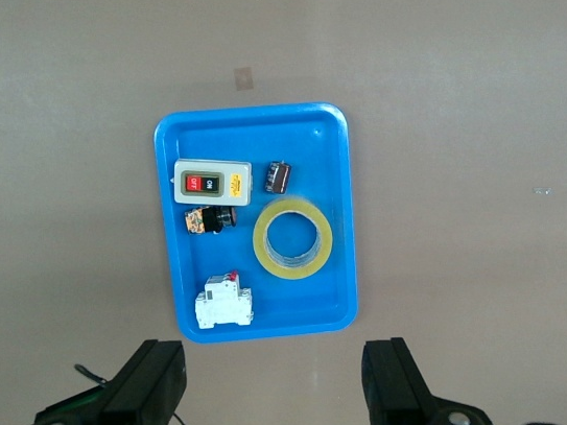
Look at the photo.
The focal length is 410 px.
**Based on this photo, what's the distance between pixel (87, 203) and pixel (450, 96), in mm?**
546 mm

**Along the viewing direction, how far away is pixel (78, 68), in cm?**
55.9 cm

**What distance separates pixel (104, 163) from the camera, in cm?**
58.2 cm

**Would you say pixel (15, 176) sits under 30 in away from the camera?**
yes

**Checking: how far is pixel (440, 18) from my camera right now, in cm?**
55.4 cm

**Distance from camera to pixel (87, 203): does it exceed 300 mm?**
yes

